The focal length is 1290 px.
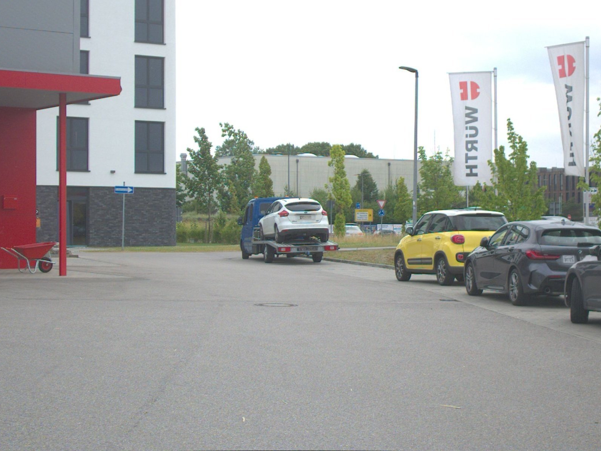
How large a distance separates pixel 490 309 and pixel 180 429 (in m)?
12.1

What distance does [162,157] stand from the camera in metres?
63.4

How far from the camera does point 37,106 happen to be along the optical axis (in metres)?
32.1

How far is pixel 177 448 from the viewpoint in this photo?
821cm

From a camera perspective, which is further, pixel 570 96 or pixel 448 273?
pixel 570 96

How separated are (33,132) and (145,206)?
30.6m

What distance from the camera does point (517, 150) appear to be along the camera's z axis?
131 ft

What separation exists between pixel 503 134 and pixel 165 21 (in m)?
24.6

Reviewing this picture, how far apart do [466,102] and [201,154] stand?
3112 cm

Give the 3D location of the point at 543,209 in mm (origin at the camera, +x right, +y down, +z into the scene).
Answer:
(7484, -504, 39796)

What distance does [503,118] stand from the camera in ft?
146

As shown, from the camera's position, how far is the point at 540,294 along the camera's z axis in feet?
70.3

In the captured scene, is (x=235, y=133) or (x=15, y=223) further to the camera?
(x=235, y=133)

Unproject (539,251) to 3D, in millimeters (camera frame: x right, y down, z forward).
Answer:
(3992, 436, 21510)

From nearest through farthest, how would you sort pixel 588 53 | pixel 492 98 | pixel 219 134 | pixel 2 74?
pixel 2 74 → pixel 588 53 → pixel 492 98 → pixel 219 134

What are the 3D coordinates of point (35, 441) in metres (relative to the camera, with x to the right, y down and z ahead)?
(-1.74, 1.40, 8.39)

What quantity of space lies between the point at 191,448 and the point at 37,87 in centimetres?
2010

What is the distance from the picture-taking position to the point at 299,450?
815cm

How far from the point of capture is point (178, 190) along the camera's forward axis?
63669mm

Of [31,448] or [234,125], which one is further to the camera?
[234,125]

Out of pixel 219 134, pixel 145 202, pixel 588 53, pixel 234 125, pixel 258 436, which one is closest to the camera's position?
pixel 258 436

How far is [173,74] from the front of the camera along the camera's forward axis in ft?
209

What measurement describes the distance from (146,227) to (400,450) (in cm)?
5517
